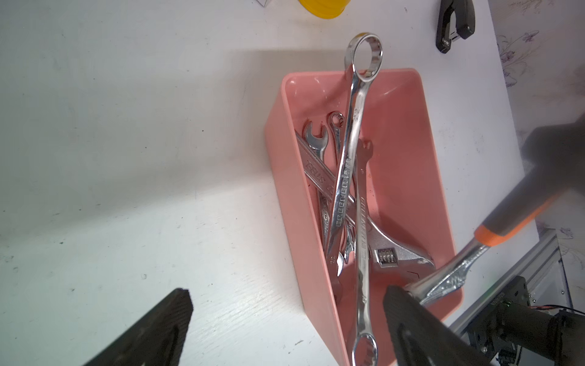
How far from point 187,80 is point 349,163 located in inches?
6.88

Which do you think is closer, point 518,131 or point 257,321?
point 257,321

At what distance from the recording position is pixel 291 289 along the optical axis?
0.228 meters

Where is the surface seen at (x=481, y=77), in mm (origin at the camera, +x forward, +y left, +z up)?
(434, -407, 204)

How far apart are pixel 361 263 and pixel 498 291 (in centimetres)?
41.1

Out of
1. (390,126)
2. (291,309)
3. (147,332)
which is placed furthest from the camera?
(390,126)

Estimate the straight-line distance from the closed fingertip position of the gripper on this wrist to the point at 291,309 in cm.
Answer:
15.6

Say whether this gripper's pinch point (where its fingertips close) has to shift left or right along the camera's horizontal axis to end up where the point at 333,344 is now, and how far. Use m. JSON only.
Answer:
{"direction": "right", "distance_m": 0.036}

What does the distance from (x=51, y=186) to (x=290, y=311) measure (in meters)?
0.237

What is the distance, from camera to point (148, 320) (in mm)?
72

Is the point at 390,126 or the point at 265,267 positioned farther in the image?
the point at 390,126

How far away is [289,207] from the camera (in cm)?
20.0

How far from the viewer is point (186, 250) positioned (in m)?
0.190

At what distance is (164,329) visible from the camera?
0.077 m

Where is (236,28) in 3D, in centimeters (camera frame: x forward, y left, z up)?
(22.4, 5.9, 15.6)

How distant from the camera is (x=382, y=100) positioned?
25.3cm

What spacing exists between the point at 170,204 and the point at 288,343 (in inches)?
7.25

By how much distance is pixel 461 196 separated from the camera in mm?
370

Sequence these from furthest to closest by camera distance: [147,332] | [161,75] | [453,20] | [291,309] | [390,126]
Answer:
[453,20] > [390,126] > [291,309] > [161,75] > [147,332]

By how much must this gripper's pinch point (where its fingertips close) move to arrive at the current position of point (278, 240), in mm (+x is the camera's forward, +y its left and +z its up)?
(130, 13, -12)

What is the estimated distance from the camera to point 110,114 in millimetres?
175

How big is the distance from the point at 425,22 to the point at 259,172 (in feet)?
1.334

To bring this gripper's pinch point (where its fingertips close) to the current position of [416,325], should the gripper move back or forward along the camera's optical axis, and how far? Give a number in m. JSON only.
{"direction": "back", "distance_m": 0.023}

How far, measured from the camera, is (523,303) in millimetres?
411

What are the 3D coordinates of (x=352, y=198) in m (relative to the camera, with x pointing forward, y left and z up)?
(0.237, -0.073, -0.020)

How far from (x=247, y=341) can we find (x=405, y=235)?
0.209 meters

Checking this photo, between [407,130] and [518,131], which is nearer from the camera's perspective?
[407,130]
